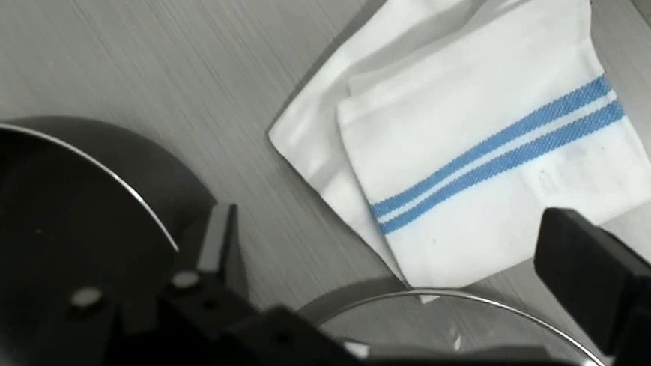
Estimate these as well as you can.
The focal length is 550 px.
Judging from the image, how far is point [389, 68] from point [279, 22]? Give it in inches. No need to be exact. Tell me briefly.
My estimate is 3 inches.
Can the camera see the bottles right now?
no
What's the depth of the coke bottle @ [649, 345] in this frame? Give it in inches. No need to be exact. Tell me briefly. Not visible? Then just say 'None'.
None
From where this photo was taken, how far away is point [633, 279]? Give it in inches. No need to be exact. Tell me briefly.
Maybe 5 inches.
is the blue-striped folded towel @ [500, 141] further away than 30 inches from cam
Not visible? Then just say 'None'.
no
